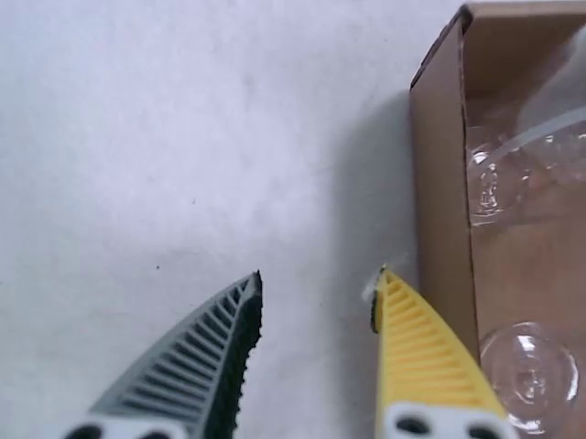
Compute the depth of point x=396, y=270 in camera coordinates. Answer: ~16.7 cm
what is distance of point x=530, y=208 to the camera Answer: ~16.5 cm
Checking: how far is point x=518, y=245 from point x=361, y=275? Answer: ~6.2 cm
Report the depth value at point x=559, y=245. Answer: ~16.4 cm
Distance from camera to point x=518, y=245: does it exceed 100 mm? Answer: Yes
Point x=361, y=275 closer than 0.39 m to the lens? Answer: Yes
